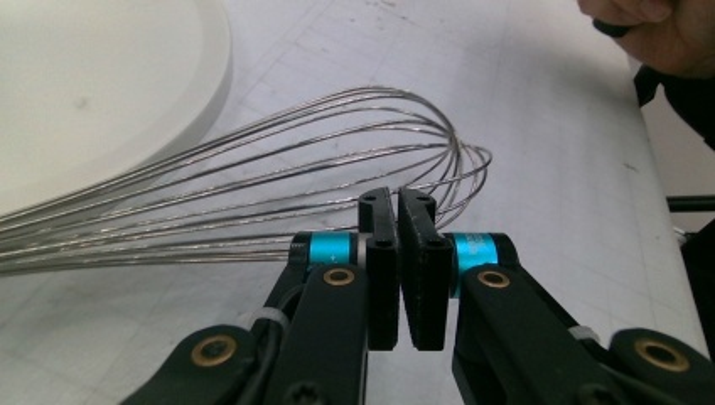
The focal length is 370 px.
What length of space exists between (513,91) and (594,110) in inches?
2.79

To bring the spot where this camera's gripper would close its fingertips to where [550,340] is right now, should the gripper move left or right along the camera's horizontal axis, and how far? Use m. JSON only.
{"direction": "right", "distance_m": 0.018}

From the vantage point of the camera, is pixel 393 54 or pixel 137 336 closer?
pixel 137 336

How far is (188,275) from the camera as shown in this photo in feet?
0.398

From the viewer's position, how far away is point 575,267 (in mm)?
173

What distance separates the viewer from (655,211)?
0.217 meters

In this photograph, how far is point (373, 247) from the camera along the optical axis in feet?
0.240

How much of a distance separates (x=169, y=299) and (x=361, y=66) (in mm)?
156

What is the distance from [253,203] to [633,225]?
204 millimetres

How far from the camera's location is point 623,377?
1.94 inches

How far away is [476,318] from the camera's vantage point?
0.062 metres

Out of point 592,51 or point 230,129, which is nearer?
point 230,129

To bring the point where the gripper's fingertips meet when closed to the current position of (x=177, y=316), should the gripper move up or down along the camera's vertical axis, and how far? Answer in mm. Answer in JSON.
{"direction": "down", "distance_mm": 28}

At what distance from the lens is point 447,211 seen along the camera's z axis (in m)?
0.168

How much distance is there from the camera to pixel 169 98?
144 millimetres

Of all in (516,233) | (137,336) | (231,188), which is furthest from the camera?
(516,233)

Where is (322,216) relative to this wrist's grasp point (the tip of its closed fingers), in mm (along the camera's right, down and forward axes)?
(-24, -2, 35)

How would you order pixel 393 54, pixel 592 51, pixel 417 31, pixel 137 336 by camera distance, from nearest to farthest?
pixel 137 336, pixel 393 54, pixel 417 31, pixel 592 51

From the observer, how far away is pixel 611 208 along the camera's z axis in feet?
0.674

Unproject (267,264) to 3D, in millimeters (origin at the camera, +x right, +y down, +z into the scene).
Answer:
(-32, 22, 131)

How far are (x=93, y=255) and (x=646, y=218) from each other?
269 mm

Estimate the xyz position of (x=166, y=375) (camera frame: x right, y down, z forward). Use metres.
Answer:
(-0.026, 0.023, 0.049)

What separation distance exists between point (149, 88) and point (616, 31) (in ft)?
0.971

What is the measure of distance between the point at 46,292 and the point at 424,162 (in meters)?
0.152

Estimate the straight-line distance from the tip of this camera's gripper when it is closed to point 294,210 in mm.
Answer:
46

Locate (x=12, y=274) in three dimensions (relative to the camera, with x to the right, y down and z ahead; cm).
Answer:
(-10.2, 2.1, 10.7)

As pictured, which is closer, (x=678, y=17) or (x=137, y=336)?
(x=137, y=336)
